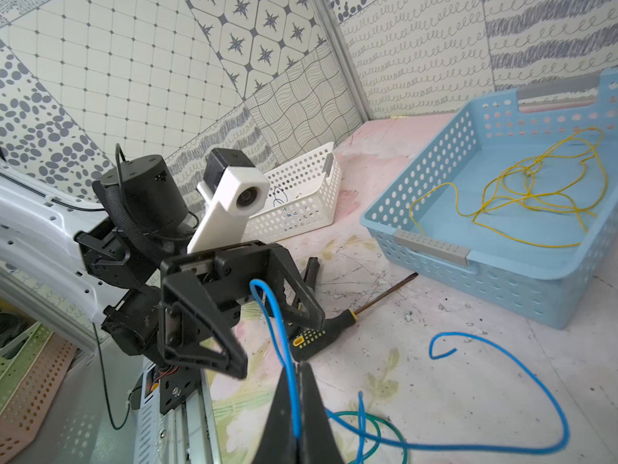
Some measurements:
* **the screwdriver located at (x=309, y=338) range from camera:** 13.1 inches
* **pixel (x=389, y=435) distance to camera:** 9.7 inches
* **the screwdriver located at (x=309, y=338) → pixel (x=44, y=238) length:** 12.8 inches
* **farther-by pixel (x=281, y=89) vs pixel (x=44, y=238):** 18.5 inches
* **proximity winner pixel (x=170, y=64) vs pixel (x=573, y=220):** pixel (x=573, y=220)
